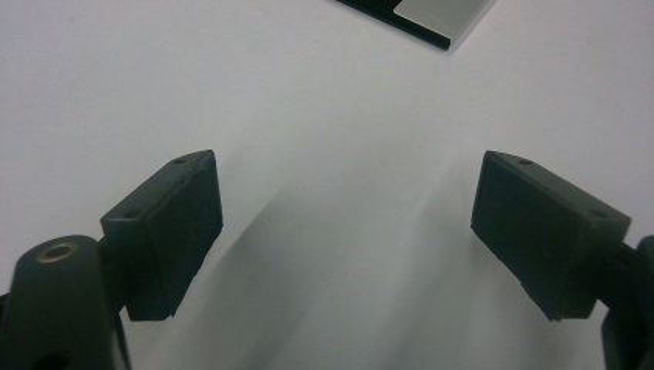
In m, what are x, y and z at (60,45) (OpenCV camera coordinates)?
(-0.124, -0.065, 0.155)

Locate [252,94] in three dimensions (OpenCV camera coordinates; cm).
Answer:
(-3.1, -3.7, 13.6)

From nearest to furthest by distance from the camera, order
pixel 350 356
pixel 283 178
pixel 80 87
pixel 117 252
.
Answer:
1. pixel 117 252
2. pixel 350 356
3. pixel 283 178
4. pixel 80 87

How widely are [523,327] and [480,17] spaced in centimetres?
13.0

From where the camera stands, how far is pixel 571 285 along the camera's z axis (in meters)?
0.07

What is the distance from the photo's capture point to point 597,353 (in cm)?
9.0

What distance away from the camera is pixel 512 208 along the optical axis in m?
0.08

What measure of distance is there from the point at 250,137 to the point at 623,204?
0.13 m

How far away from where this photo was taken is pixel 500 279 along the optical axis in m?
0.10

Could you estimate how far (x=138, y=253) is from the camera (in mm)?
65

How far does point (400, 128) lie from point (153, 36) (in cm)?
12.2

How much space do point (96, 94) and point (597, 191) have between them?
194 millimetres

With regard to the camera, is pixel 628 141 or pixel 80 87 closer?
pixel 628 141

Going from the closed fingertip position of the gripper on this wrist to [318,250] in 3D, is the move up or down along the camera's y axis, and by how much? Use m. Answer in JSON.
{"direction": "down", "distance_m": 0.025}

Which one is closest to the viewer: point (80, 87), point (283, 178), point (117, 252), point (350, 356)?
point (117, 252)

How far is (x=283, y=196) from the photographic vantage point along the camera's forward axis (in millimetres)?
115

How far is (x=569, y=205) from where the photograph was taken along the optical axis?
6.6 cm

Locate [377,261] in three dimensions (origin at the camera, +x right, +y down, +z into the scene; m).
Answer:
(0.015, 0.023, 0.104)

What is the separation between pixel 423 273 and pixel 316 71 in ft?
0.30

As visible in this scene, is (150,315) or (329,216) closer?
(150,315)

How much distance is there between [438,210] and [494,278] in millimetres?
26

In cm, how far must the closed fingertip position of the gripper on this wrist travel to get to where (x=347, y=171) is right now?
1.1

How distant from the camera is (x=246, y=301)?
100mm

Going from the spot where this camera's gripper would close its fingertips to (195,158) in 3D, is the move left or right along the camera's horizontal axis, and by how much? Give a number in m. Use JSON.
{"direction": "left", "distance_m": 0.041}

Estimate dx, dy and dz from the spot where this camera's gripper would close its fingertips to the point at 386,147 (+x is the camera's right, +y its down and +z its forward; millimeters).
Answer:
(17, -9, 14)

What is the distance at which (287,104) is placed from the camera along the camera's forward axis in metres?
0.13

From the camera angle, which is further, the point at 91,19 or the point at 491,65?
the point at 91,19
